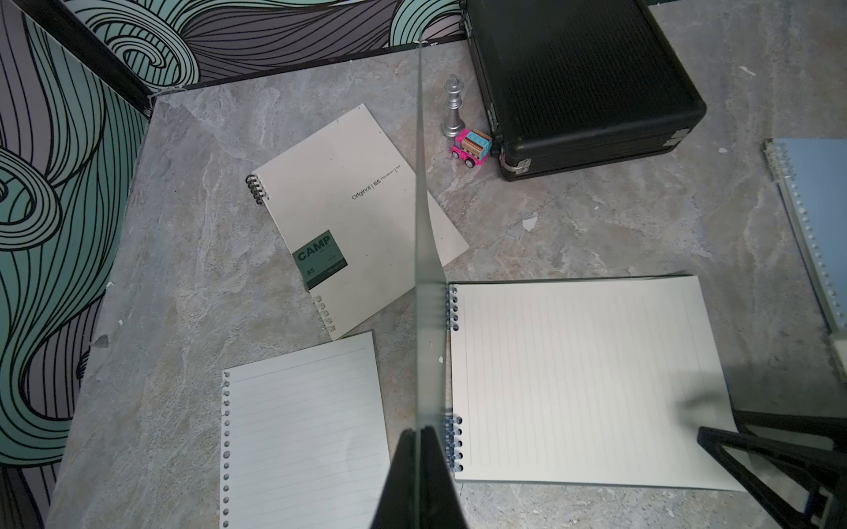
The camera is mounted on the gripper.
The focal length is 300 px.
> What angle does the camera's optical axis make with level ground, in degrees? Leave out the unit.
69
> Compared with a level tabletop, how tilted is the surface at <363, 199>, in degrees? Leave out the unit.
0
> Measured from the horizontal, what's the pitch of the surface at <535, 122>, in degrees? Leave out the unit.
1
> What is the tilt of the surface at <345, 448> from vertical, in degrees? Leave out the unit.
88
